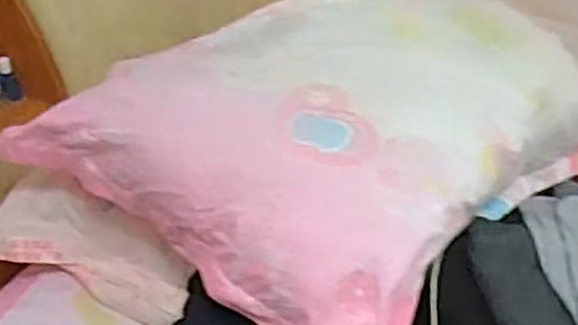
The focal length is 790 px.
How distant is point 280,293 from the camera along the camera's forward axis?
68.2 cm

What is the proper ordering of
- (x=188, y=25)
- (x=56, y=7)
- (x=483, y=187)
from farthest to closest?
(x=188, y=25) → (x=56, y=7) → (x=483, y=187)

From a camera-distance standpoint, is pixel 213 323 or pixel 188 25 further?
pixel 188 25

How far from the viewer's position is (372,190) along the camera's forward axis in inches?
27.72

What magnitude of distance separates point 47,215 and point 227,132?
11.55 inches

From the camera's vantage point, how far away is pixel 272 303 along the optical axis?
2.306 ft

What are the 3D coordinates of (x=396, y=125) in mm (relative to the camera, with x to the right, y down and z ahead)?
(104, -36, 756)

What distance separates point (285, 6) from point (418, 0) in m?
0.16

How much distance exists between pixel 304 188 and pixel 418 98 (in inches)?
6.67

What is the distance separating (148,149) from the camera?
2.443 feet

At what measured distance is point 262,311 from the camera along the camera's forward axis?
708 millimetres

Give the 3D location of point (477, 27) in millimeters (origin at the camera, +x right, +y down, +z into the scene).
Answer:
(220, -158, 917)

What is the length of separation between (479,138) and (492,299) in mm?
174

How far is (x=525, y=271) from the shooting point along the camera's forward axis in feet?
2.35

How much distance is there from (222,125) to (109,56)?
349mm

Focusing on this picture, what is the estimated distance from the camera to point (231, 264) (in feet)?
2.35

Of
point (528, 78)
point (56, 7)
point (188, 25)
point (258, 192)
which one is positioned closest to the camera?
point (258, 192)

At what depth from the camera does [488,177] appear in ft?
2.61

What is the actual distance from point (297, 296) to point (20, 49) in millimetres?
602

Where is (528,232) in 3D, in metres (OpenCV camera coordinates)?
(0.236, 0.069, 0.762)

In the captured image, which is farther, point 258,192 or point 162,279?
point 162,279

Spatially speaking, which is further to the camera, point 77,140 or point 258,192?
point 77,140

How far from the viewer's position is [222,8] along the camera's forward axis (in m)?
1.36
